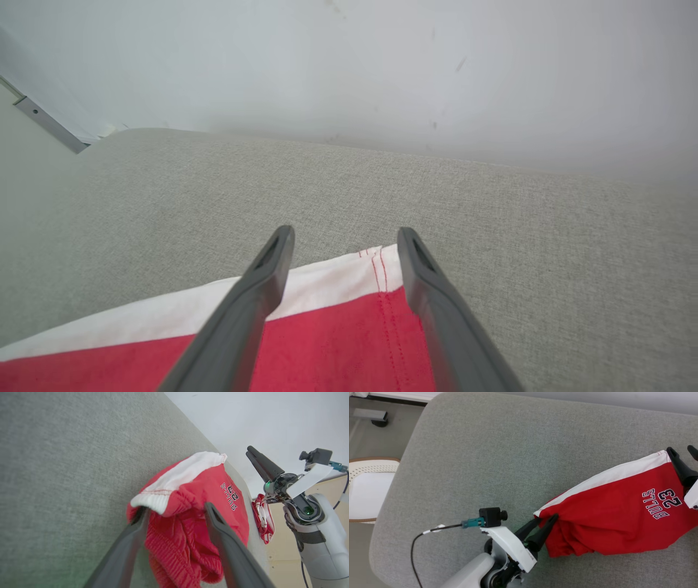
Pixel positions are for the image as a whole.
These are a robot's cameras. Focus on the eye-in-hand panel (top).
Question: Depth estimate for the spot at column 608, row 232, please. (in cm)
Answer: Roughly 17.2 cm.

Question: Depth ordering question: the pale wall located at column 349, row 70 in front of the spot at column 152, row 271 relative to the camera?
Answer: no

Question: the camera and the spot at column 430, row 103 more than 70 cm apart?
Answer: no

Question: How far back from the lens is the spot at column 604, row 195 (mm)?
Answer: 192 mm or so.

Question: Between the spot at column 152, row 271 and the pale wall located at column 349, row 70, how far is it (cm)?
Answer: Roughly 32.5 cm in a straight line.

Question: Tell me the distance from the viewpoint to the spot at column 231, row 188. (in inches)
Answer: Roughly 10.4 in from the viewpoint.

